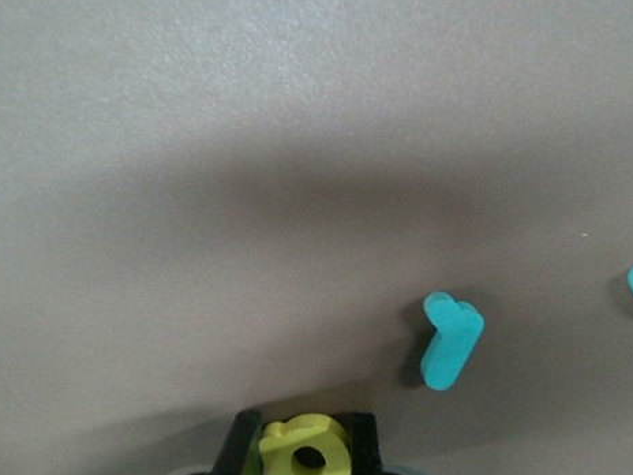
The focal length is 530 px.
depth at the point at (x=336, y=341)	15.2 centimetres.
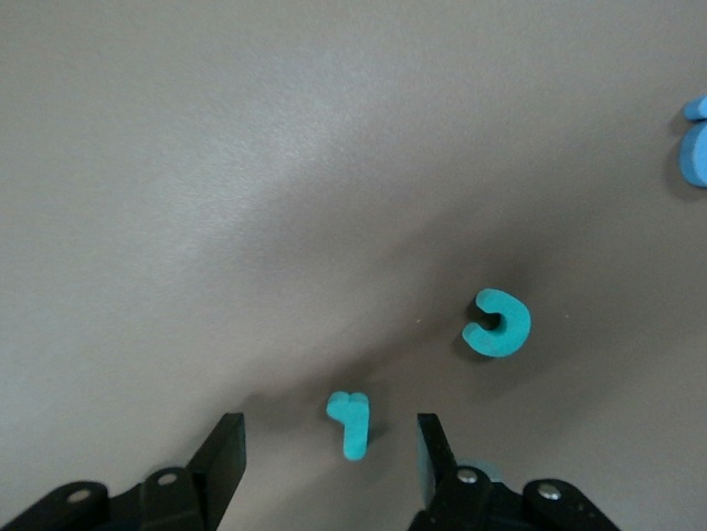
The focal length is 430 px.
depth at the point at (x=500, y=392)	17.2 centimetres.
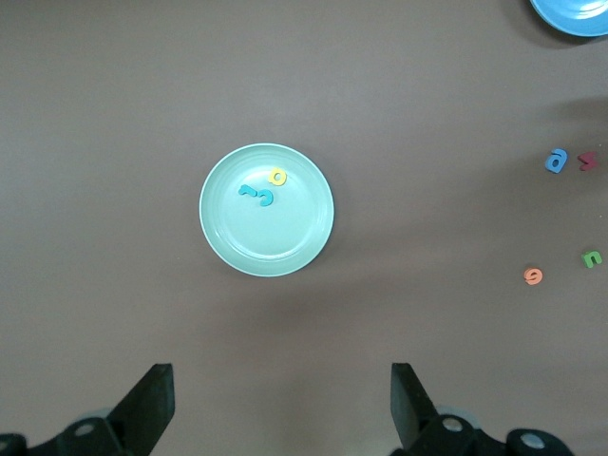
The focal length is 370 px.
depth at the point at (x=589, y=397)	61.8 centimetres.
